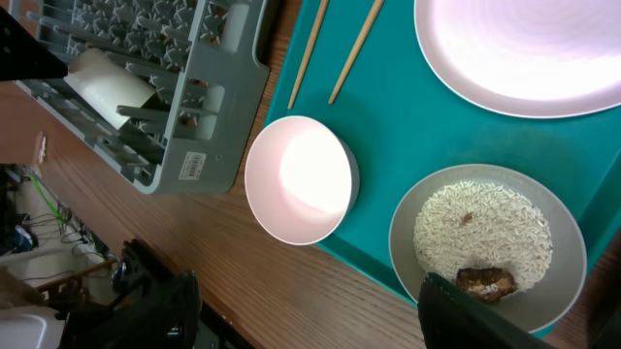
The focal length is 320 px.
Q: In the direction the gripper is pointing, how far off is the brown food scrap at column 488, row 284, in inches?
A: 4.0in.
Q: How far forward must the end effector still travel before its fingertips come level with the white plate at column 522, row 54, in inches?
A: 7.0in.
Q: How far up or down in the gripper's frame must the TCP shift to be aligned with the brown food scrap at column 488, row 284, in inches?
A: 3.8in down.
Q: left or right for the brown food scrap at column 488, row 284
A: Right.
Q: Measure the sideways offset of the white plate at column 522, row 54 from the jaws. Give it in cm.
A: 16.0cm to the right.
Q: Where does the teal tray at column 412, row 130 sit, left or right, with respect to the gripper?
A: Right.
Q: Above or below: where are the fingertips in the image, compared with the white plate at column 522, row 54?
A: Below.
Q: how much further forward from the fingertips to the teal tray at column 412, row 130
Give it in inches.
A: 7.9in.
